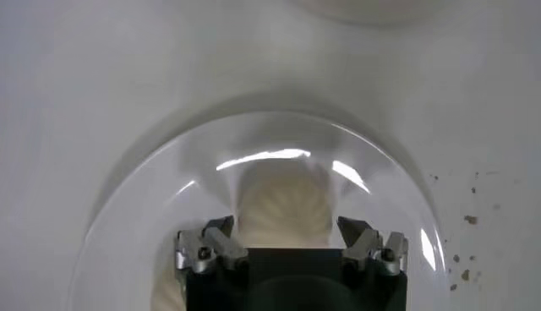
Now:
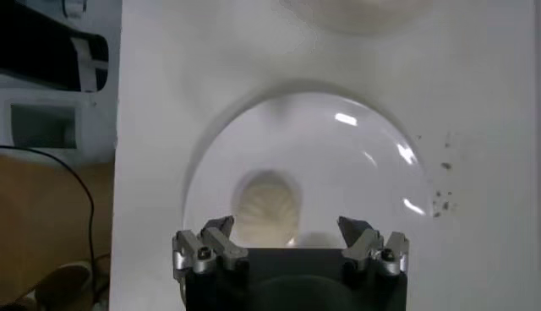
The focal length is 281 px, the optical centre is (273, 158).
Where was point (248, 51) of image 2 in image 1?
[191, 41]
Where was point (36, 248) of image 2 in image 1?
out of view
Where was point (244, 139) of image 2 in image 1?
[176, 178]
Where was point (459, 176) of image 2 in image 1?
[487, 234]
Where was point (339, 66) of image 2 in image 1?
[328, 71]
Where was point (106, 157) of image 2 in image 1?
hidden
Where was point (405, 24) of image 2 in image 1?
[429, 13]
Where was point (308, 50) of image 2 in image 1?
[283, 44]
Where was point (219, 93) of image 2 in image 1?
[144, 103]
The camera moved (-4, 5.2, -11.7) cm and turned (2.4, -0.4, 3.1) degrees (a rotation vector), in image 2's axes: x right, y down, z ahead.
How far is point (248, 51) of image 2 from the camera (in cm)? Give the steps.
Same point in image 1: (191, 41)
Lens distortion: small
Corrected for the turn = (191, 41) rotated by (-2.4, 0.4, -3.1) degrees = (189, 59)
Disparity in x = 189 - 248 = -59 px
Pixels from centre = 189 - 273 = -84 px
Depth = (focal length * move right - pixels from centre * move ahead) / disparity = (281 * (-4) - (-84) * (-11.7)) / (-59) = (-1124 - 982.8) / (-59) = -2106.8 / (-59) = 35.7 cm
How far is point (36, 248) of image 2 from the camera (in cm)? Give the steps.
Same point in image 1: out of view, so can't triangulate
Depth by eye: about 98.3 cm
